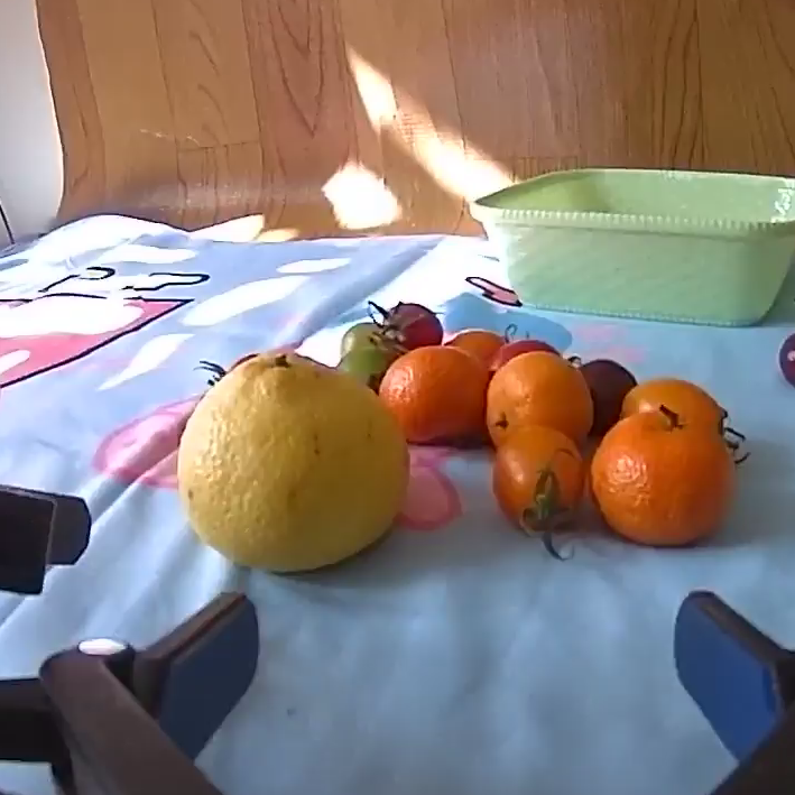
Suppose wrapping paper unrolled sideways across the frame reached the orange fruit @ (659, 475) first and the yellow fruit @ (292, 461) second. Which edge, left or right, did it start at? right
Someone sharing the camera's viewpoint is told to glance toward the orange fruit @ (659, 475). With 12 o'clock straight ahead, should they glance nearer 9 o'clock or 3 o'clock? 3 o'clock
If you guide a person sharing the camera's view toward the pale green basket @ (616, 243) by clock directions, with 12 straight ahead, is it closer to 9 o'clock or 3 o'clock? 3 o'clock
